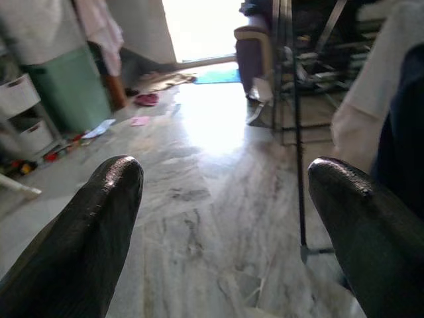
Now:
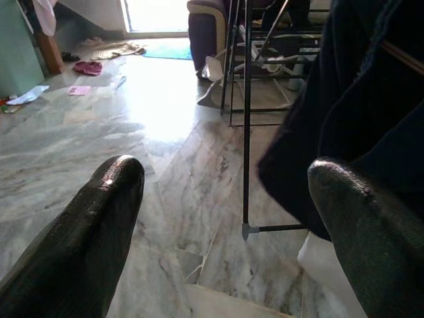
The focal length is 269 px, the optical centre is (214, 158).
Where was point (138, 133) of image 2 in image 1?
[193, 157]
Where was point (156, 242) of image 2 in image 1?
[214, 264]
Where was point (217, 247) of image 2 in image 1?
[275, 269]
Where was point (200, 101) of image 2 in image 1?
[250, 122]
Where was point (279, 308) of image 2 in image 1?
out of view
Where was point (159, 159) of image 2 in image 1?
[214, 181]
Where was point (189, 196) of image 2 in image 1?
[244, 217]
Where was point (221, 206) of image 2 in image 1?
[277, 227]
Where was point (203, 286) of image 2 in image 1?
[262, 310]
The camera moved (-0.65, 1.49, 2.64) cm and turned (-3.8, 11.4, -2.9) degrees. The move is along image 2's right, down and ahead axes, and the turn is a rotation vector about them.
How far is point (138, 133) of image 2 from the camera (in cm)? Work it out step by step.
Same point in image 1: (193, 157)
Lens distortion: small
With the camera's turn undone = (193, 157) rotated by (3.8, -11.4, 2.9) degrees = (138, 136)
Shift in y = 136 - 133 = 3 px, too small to triangulate
Estimated depth ~ 138.8 cm
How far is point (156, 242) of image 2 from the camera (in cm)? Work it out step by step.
Same point in image 1: (214, 264)
Lens distortion: small
With the camera's turn undone = (214, 264) rotated by (3.8, -11.4, 2.9) degrees = (155, 244)
Shift in y = 244 - 242 = 2 px, too small to triangulate
Estimated depth ~ 91.2 cm
